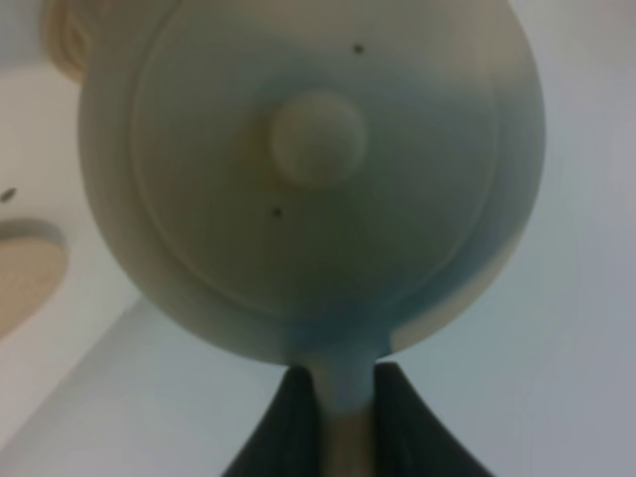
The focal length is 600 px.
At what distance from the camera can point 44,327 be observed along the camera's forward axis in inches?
13.90

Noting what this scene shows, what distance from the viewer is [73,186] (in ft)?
0.809

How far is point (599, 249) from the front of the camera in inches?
14.69

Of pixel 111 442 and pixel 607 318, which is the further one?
pixel 111 442

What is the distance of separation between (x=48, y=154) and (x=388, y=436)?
0.176m

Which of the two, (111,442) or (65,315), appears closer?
(65,315)

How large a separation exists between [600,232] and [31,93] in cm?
32.1

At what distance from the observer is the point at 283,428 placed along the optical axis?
0.091 m

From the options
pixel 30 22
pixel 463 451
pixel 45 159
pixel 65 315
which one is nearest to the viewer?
pixel 463 451

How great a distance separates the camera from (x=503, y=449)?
0.434m

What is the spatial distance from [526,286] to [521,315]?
0.022m

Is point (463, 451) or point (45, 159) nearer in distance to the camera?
point (463, 451)

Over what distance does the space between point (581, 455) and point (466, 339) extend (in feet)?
0.363

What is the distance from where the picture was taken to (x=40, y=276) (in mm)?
284

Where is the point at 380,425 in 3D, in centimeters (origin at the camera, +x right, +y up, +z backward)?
(1.0, -3.0, -9.7)

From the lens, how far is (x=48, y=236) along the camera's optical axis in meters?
0.264

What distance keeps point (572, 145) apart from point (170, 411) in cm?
35.4

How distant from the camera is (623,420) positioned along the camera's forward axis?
405mm

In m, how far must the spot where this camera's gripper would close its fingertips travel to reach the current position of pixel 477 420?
0.350

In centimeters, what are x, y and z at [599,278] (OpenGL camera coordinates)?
(17.9, -2.3, -38.0)

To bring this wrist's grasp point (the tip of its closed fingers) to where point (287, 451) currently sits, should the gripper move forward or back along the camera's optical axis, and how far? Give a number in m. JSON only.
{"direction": "back", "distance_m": 0.035}

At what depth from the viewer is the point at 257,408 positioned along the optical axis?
1.523 ft

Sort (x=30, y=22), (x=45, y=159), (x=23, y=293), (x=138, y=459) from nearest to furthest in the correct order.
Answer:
1. (x=30, y=22)
2. (x=45, y=159)
3. (x=23, y=293)
4. (x=138, y=459)

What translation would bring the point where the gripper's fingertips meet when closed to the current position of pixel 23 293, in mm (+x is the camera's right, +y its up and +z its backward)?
(-142, 7, -164)

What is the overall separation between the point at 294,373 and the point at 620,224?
0.317 m

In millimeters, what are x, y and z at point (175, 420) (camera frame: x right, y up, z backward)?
(-112, -143, -483)

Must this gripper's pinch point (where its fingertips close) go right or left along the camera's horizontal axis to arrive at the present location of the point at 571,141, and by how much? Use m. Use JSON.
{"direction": "right", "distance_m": 0.144}
